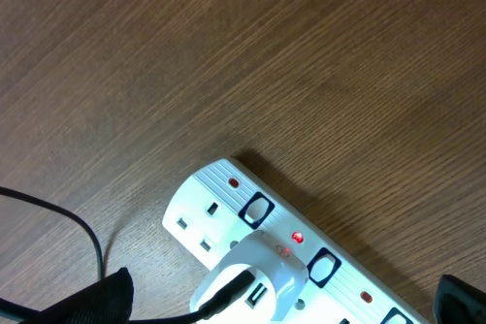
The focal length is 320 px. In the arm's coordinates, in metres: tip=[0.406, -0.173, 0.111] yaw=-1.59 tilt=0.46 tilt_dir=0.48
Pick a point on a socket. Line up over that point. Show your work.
Socket: pixel (297, 238)
Spot straight below the gripper: (326, 220)
Gap right in the image ≈ -0.016 m
Gap up in the image ≈ -0.008 m
Image right, in the arm's axes = (cos(yaw), sin(yaw)) = (cos(-1.59), sin(-1.59)) = (-0.019, -1.000)
Image up, in the arm's axes = (-sin(yaw), cos(yaw)) = (1.000, -0.019)
Move = gap right × image right + gap up × image up = -0.016 × (-0.019, -1.000) + (-0.008) × (1.000, -0.019) = (-0.008, 0.016) m
New position = tip + move = (0.406, -0.173) + (-0.008, 0.016) = (0.398, -0.157) m
Length of the move = √((-0.008)² + 0.016²) = 0.018 m
Already lined up (within 0.02 m)? 0.018 < 0.02, so yes
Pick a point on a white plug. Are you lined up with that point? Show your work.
White plug: pixel (254, 288)
Spot straight below the gripper: (326, 220)
Gap right in the image ≈ -0.030 m
Gap up in the image ≈ -0.028 m
Image right, in the arm's axes = (cos(yaw), sin(yaw)) = (cos(-1.59), sin(-1.59)) = (-0.019, -1.000)
Image up, in the arm's axes = (-sin(yaw), cos(yaw)) = (1.000, -0.019)
Move = gap right × image right + gap up × image up = -0.030 × (-0.019, -1.000) + (-0.028) × (1.000, -0.019) = (-0.027, 0.031) m
New position = tip + move = (0.406, -0.173) + (-0.027, 0.031) = (0.379, -0.142) m
Length of the move = √((-0.027)² + 0.031²) = 0.041 m
Lined up (within 0.02 m)? 0.041 ≥ 0.02, so no
